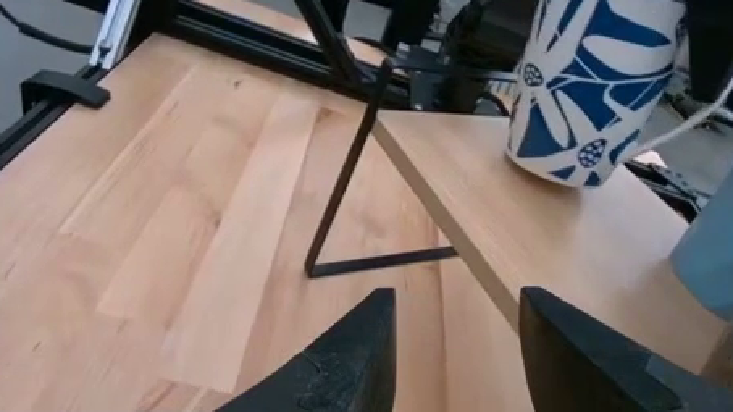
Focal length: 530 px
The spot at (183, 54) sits 59.0 centimetres from the camera.
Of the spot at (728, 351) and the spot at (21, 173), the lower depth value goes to the spot at (728, 351).
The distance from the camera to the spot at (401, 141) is 29.7 centimetres.
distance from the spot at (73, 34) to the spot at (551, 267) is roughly 58.0 centimetres
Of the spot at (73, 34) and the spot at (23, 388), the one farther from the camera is the spot at (73, 34).
